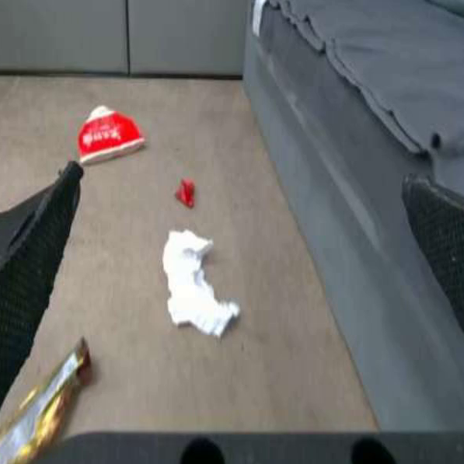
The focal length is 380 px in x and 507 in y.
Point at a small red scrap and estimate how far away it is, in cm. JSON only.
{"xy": [186, 193], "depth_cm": 83.1}
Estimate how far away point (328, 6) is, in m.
0.752
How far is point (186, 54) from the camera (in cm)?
130.4
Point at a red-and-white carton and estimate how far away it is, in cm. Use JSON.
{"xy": [109, 136], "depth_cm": 93.2}
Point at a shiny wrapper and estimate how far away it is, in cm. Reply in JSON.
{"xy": [45, 408], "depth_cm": 47.0}
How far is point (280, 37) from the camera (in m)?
0.747
